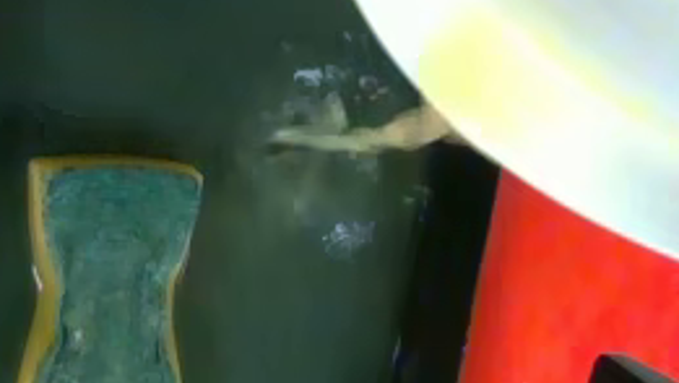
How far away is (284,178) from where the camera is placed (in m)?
0.311

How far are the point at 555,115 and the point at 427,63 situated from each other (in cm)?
3.3

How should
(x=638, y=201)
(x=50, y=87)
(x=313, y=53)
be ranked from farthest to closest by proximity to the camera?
(x=313, y=53) > (x=50, y=87) > (x=638, y=201)

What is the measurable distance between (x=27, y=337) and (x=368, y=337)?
4.88 inches

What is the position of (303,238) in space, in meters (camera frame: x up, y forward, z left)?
(-0.017, 0.315, 0.014)

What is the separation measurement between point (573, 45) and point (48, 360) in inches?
7.03

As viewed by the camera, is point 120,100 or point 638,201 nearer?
point 638,201

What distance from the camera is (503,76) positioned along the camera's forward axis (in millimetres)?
201

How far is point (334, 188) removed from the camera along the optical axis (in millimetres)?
318

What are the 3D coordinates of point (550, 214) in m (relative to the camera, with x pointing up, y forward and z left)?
(-0.008, 0.353, -0.079)

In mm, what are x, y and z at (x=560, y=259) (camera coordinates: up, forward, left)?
(-25, 355, -83)

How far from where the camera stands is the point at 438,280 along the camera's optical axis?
1.045ft

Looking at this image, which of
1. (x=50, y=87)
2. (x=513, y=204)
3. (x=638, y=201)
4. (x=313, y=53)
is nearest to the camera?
(x=638, y=201)

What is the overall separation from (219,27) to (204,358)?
0.118m

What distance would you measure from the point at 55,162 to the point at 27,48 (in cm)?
4.2

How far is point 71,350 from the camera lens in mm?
263

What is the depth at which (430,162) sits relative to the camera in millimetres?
331

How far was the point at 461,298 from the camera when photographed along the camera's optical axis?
0.308 m

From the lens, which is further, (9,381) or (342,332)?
(342,332)

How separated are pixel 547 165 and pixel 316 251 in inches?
5.07

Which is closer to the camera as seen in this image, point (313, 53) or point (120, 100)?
point (120, 100)

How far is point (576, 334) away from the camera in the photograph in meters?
0.359

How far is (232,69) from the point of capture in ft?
0.990
